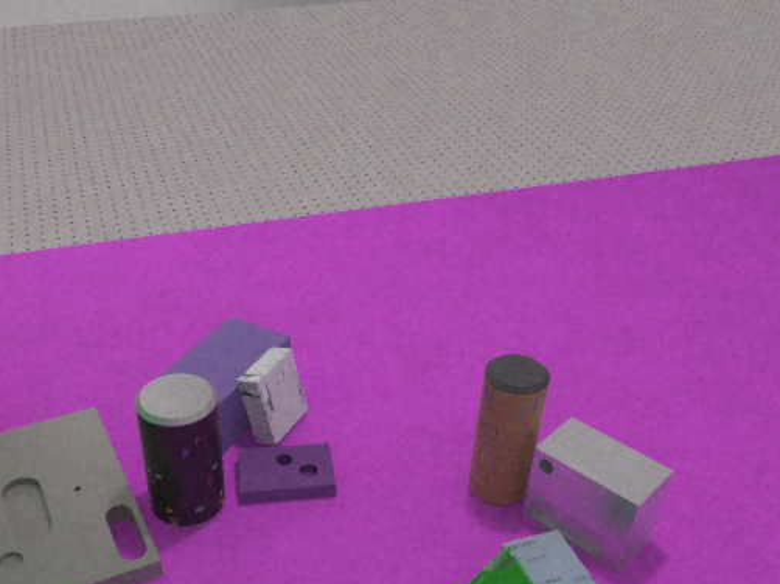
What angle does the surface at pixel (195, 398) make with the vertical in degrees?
about 90 deg

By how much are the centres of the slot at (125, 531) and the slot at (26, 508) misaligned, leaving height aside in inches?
about 3.6 in

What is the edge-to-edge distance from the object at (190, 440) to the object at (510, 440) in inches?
about 8.6 in

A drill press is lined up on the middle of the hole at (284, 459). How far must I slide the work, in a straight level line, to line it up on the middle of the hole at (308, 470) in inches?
about 1.0 in

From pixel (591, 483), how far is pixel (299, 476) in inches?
about 9.9 in

